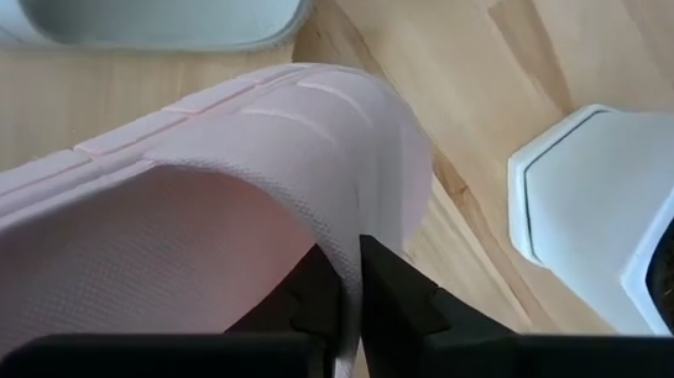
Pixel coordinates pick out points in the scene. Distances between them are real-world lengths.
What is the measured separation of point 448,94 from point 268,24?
0.487 ft

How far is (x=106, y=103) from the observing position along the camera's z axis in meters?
0.25

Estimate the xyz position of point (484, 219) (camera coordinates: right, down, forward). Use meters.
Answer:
(0.114, 0.024, 0.319)

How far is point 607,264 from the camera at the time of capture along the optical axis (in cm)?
20.9

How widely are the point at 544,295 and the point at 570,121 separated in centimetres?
14.2

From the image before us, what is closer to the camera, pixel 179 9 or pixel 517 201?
pixel 179 9

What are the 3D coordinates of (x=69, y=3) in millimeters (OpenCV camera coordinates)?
(-138, -96, 196)

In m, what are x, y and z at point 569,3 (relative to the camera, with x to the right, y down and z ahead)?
(0.167, -0.134, 0.293)

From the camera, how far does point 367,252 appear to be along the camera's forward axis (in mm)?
92

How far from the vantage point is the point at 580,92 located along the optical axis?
0.31 meters

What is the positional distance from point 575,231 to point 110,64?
0.30 metres

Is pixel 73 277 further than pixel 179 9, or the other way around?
pixel 179 9

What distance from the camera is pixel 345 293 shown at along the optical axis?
0.08 meters

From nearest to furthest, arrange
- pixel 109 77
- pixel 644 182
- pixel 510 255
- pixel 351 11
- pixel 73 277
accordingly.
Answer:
pixel 73 277, pixel 644 182, pixel 109 77, pixel 351 11, pixel 510 255

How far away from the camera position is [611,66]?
0.30 metres

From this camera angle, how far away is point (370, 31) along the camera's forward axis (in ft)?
0.94

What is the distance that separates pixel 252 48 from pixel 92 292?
0.501 ft

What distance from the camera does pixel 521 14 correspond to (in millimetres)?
292

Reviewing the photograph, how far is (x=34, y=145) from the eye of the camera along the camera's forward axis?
0.25m

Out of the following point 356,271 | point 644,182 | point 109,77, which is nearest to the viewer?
point 356,271

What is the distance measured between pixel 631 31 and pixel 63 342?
1.252ft

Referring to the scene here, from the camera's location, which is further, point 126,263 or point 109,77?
point 109,77

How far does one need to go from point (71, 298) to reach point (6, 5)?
159 mm
